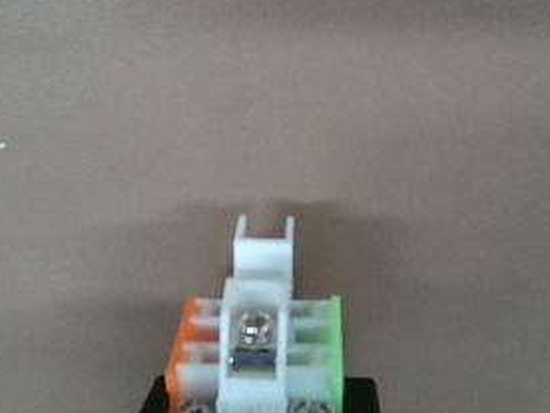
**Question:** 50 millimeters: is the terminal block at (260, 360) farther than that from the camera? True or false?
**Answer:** True.

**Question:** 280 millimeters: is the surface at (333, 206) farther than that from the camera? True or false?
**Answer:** False.

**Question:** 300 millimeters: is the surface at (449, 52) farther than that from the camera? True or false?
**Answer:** False.

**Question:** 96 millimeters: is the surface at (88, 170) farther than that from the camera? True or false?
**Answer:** True.

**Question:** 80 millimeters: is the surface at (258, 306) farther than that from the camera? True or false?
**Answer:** True.

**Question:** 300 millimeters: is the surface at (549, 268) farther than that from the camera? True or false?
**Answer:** False.

